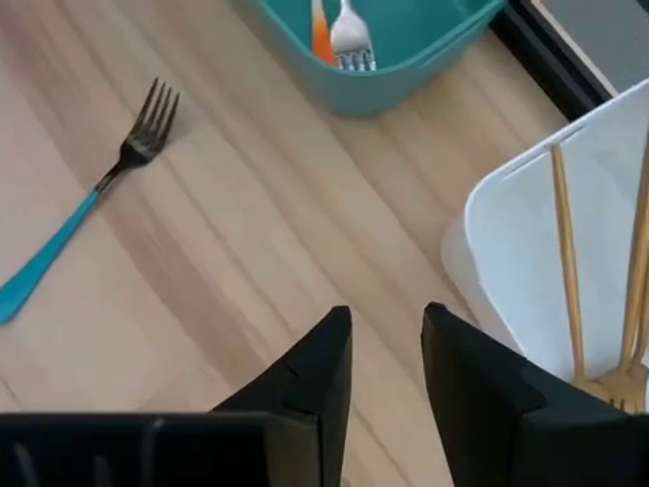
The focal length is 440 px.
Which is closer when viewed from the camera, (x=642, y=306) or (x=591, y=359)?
(x=642, y=306)

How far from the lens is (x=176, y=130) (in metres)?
0.281

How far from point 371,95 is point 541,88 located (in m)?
0.132

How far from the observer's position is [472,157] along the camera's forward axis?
27.6 cm

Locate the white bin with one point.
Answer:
(488,257)

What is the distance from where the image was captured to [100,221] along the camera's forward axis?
0.273 m

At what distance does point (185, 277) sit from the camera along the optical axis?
26.7 centimetres

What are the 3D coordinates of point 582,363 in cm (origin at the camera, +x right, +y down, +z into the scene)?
(15.1, 7.0, 24.7)

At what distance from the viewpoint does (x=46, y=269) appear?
0.269 m

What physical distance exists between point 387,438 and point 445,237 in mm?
123

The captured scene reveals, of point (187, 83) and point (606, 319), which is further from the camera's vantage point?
point (187, 83)

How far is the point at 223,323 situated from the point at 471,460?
20.6 centimetres

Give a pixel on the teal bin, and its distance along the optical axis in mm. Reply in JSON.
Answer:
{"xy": [394, 84], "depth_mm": 223}

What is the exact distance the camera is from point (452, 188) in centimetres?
27.3

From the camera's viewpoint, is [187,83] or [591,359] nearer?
[591,359]

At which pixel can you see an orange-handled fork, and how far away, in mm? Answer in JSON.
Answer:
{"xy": [322, 31], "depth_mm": 282}

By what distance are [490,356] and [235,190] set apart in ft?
0.729

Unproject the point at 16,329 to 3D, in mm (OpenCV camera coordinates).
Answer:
(-179, 50, 265)

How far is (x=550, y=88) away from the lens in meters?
0.276

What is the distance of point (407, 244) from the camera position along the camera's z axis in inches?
10.56
